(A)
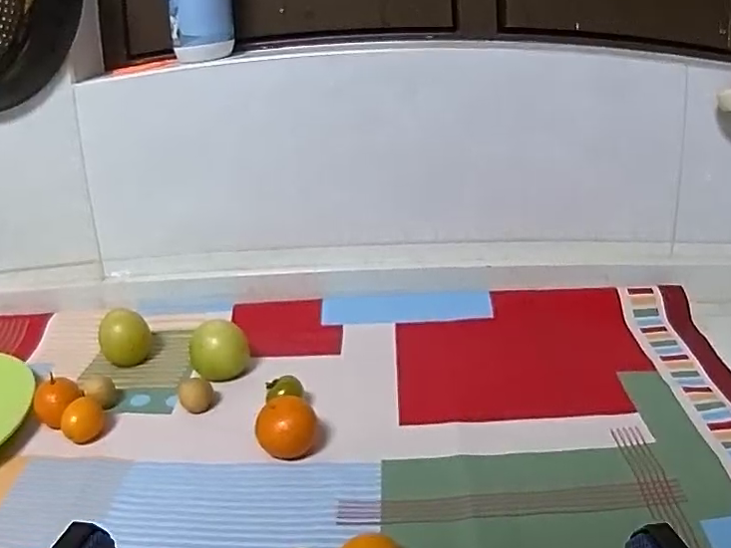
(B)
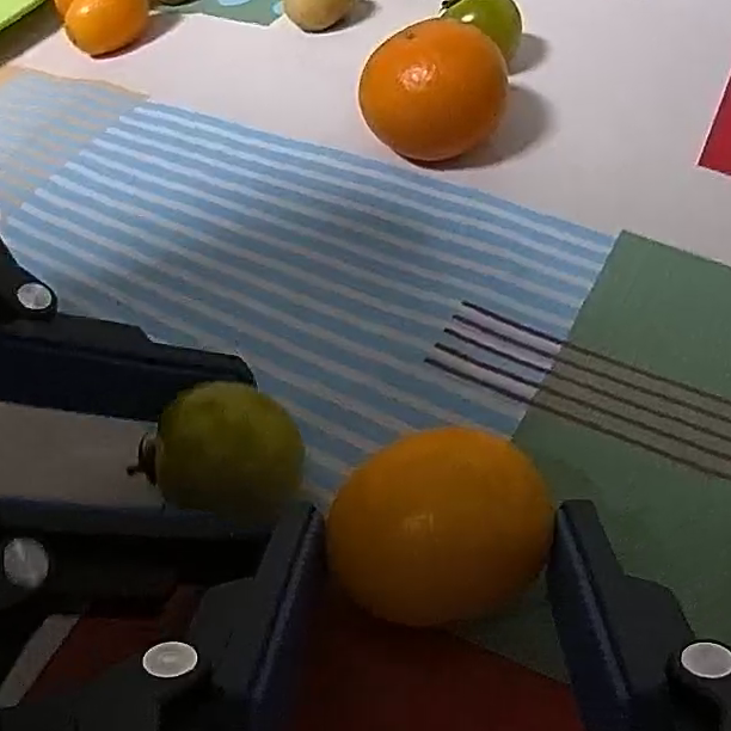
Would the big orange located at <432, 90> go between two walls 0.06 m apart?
Yep

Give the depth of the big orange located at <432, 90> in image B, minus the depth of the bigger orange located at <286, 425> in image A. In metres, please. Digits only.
-0.198

